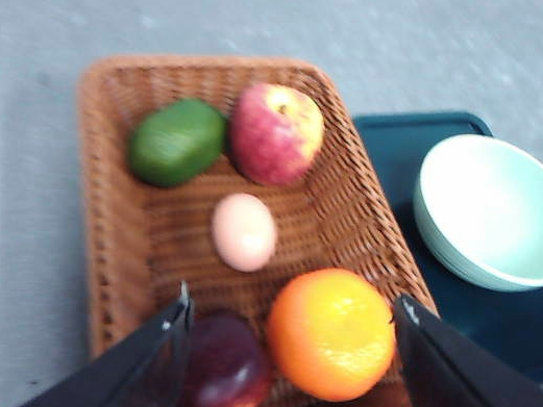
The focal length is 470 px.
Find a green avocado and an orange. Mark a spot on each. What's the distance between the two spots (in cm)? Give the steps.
Green avocado: at (176, 143), depth ≈ 32.8 cm
Orange: at (329, 330), depth ≈ 26.9 cm
Gap in the image plane ≈ 15.2 cm
Depth gap = 32.8 − 26.9 = 5.9 cm
Total distance = √(gap in the image plane² + depth gap²) = √(15.2² + 5.9²) = 16.3 cm
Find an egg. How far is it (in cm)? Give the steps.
Pixel: (244, 229)
Opposite edges: (244, 194), (244, 271)
Size in pixels = 271 − 194 = 77 px
True size ≈ 5.5 cm
Distance from the camera = focal length × true size / size in pixels = 470 × 5.5 / 77 = 33.6 cm
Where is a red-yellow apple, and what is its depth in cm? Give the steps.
Pixel: (276, 129)
Opposite edges: (258, 182), (290, 87)
Size in pixels = √((290 − 258)² + (182 − 87)²) = 100 px
True size ≈ 7.7 cm
Distance from the camera = focal length × true size / size in pixels = 470 × 7.7 / 100 = 36.2 cm
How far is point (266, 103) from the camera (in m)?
0.34
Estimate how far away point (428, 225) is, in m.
0.36
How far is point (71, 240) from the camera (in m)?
0.33
